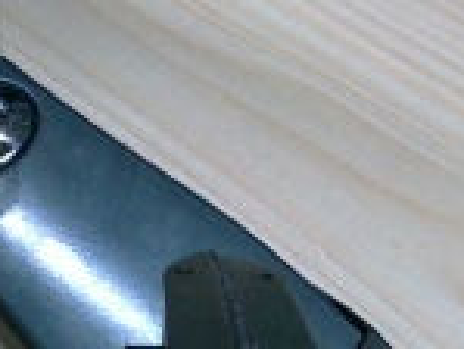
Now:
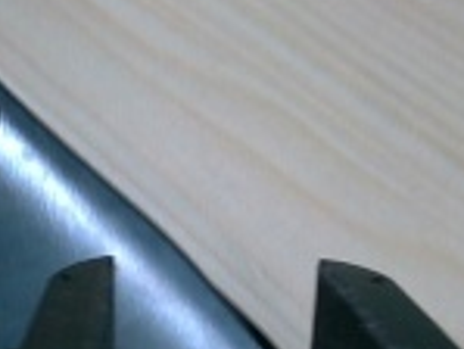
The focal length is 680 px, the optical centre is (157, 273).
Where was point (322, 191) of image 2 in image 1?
[374, 172]
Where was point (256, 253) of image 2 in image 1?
[318, 236]
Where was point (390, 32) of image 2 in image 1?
[418, 18]
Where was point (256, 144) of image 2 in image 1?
[303, 130]
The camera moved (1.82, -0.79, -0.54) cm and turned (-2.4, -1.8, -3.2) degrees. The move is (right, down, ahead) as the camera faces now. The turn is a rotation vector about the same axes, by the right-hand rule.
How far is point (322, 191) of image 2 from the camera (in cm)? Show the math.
Match in image 1: (374, 172)
Lens distortion: small
Without the rotation = (374, 172) rotated by (2.4, 1.8, 3.2) degrees = (406, 155)
Shift in x = 406 - 322 = 84 px
Pixels from centre = 406 - 157 = 249 px
Depth = (focal length × move right - pixels from centre × move ahead) / shift = (680 × 1.82 - 249 × (-0.54)) / 84 = (1237.6 - (-134.46)) / 84 = 1372.06 / 84 = 16.3 cm
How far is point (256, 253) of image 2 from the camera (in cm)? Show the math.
Match in image 1: (318, 236)
Lens distortion: small
Without the rotation = (318, 236) rotated by (2.4, 1.8, 3.2) degrees = (344, 217)
Shift in x = 344 - 256 = 88 px
Pixels from centre = 344 - 157 = 187 px
Depth = (focal length × move right - pixels from centre × move ahead) / shift = (680 × 1.82 - 187 × (-0.54)) / 88 = (1237.6 - (-100.98)) / 88 = 1338.58 / 88 = 15.2 cm
